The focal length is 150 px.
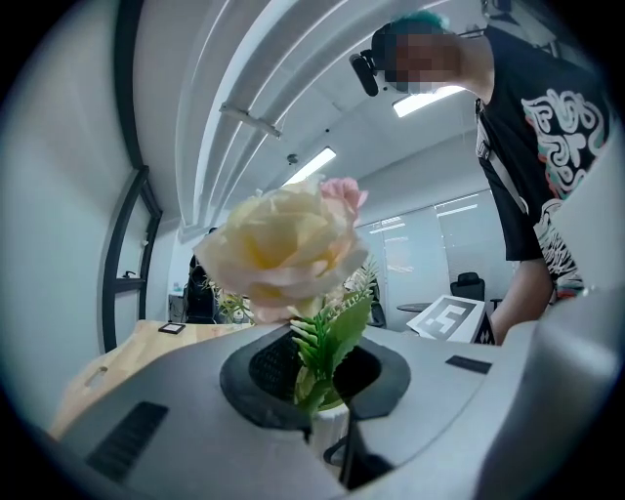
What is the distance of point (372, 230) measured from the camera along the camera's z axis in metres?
3.208

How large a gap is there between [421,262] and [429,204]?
1106 mm

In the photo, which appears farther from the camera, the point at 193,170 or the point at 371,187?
the point at 371,187

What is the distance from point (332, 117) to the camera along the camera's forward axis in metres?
1.828

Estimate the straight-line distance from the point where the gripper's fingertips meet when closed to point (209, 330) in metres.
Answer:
1.008

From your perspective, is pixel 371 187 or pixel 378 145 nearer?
pixel 378 145

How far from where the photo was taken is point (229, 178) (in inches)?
50.52

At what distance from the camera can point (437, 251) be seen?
7.182 feet

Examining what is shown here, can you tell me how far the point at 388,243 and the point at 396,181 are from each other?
4.530ft

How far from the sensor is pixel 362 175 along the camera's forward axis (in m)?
3.177

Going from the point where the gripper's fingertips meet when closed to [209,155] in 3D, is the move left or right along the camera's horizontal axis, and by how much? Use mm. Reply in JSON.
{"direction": "left", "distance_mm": 851}

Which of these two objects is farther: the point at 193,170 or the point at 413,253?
the point at 413,253

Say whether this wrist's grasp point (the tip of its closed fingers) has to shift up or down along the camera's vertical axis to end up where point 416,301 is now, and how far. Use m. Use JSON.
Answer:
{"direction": "down", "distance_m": 0.963}

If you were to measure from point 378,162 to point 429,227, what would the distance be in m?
1.696

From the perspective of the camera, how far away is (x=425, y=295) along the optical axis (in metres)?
2.240

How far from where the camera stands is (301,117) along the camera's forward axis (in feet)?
6.001

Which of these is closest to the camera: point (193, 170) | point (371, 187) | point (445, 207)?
point (193, 170)

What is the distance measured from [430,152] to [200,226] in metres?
4.835

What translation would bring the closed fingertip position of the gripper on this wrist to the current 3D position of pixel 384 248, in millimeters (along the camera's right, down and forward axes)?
(1556, -28, 2847)

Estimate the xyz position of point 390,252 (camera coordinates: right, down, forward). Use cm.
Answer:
(165.0, 10.7, 285.8)

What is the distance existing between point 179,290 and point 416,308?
3.854 metres

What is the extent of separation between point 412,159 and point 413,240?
1.738 m

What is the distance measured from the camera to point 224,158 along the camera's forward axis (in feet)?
3.435

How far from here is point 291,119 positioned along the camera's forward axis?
1.850m

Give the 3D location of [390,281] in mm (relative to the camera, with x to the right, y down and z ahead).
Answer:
(1618, 706, 2764)

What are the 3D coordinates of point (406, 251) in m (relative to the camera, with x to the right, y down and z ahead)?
(1.892, 0.082, 2.617)

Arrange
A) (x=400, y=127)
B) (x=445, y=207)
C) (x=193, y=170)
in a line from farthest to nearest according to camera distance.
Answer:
(x=445, y=207) → (x=400, y=127) → (x=193, y=170)
